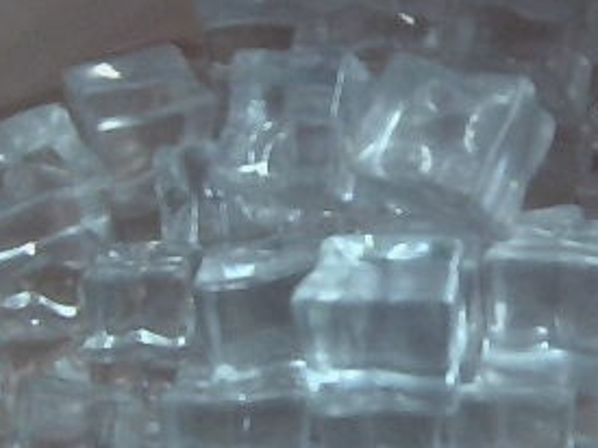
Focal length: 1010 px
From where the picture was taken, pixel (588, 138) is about 0.162 m away.
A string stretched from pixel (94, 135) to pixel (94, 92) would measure 0.008 m.
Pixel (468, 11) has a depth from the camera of 0.155 m.
